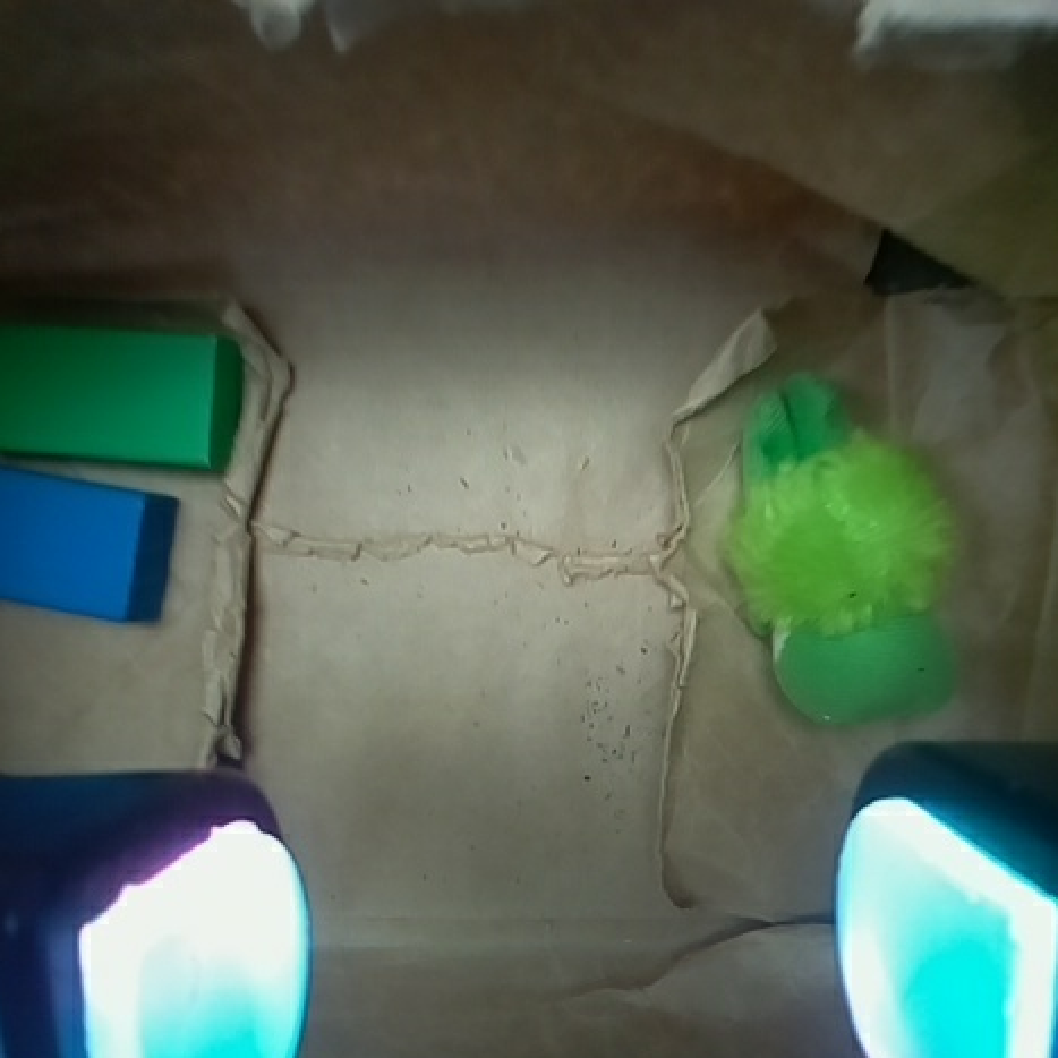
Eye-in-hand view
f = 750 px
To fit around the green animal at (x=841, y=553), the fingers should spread 47 millimetres.
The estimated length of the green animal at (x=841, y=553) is 75 millimetres.
